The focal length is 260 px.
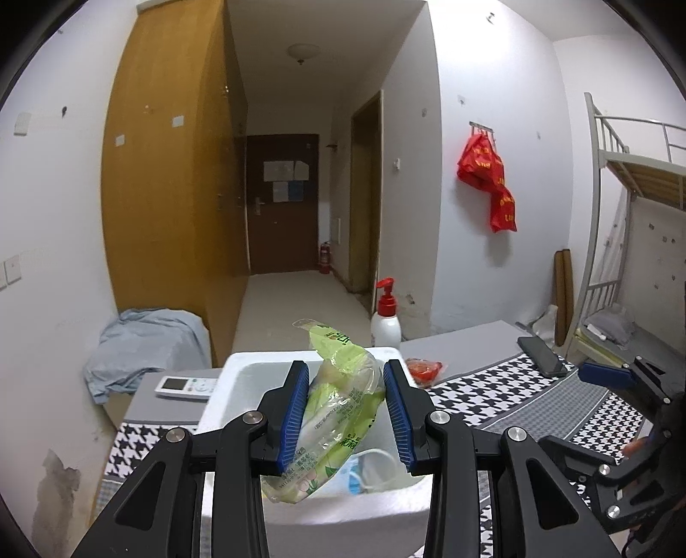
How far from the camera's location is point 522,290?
5.628 ft

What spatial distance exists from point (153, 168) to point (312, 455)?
4.704ft

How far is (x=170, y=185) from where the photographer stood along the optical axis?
3.249ft

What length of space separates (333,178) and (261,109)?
5.041 feet

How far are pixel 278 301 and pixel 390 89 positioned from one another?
234.2cm

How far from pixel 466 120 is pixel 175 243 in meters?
1.72

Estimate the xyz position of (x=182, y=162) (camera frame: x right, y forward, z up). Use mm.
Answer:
(-782, 967, 658)

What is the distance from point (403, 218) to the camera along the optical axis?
1.72m

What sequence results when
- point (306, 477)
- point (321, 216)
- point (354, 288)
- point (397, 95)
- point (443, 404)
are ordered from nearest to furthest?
point (306, 477) → point (443, 404) → point (397, 95) → point (354, 288) → point (321, 216)

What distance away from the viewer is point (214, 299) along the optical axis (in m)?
1.48

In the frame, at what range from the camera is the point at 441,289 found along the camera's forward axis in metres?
1.48

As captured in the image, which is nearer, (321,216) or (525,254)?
(525,254)

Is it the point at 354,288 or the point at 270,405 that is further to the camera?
the point at 354,288

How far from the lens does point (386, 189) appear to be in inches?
74.97

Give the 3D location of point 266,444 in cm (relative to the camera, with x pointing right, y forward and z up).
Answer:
(-2.4, 7.0, -4.5)

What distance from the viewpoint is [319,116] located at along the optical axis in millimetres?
3156

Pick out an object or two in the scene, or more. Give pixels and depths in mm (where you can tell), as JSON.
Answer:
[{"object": "metal bunk bed", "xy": [634, 172]}, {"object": "dark door", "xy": [281, 202], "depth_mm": 3498}, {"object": "tall wooden wardrobe", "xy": [171, 172], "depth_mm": 968}]

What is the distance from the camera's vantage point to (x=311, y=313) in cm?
254.0
